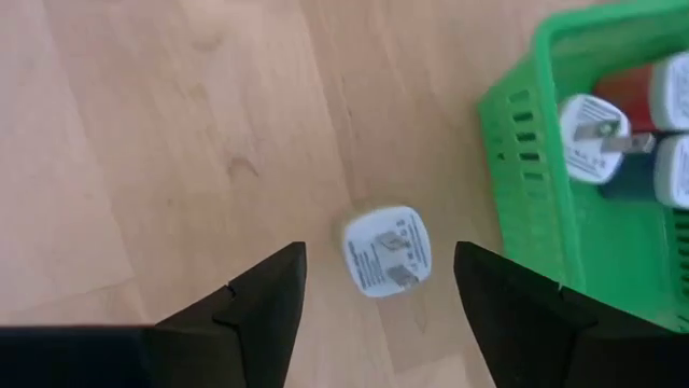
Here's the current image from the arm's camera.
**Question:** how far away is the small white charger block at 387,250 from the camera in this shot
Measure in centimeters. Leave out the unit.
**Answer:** 12.1

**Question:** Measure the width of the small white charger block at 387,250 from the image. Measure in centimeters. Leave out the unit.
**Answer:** 2.9

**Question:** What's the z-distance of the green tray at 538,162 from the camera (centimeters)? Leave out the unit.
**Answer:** 11.5

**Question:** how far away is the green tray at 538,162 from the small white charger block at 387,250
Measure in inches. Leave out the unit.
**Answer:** 2.3

